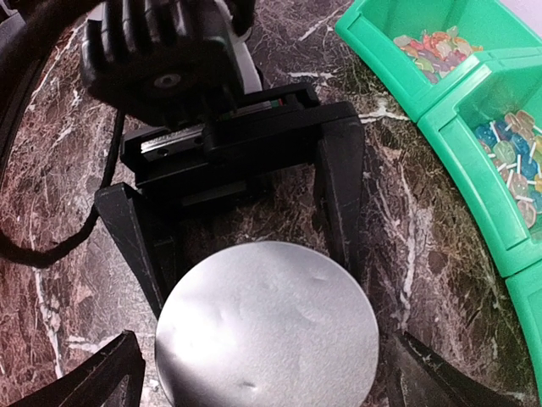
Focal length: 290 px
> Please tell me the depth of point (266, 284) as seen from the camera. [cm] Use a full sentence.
Point (266, 284) lies at roughly 10.2 cm from the camera.
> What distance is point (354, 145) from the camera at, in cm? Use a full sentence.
The distance from the camera to point (354, 145) is 11.7 cm.
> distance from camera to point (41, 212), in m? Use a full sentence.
Along the camera's viewing axis, point (41, 212) is 0.196 m out.
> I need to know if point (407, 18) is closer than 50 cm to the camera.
yep
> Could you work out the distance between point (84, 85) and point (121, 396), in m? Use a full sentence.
The estimated distance from point (121, 396) to point (84, 85) is 0.096 m.
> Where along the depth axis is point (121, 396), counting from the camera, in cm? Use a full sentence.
The z-distance from the camera to point (121, 396) is 7.7 cm.
